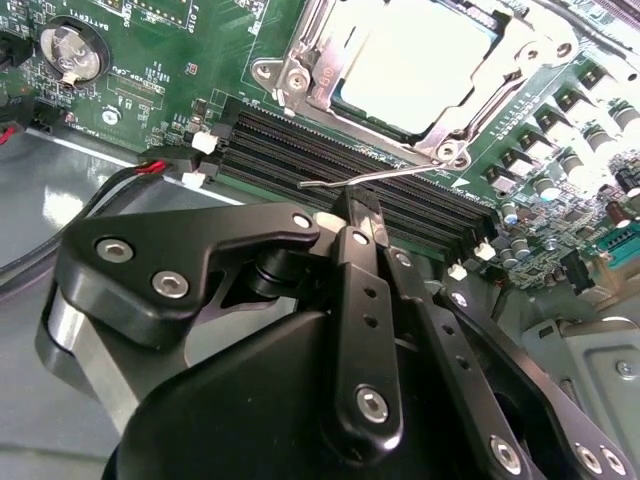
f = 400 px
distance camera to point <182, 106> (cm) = 16
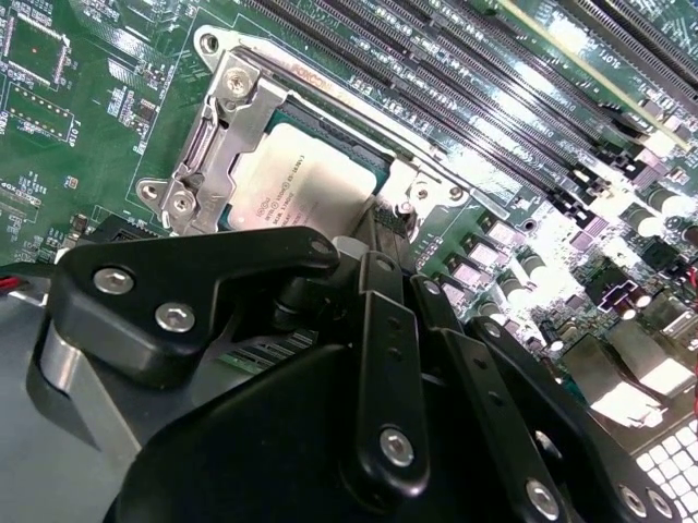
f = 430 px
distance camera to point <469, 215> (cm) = 16
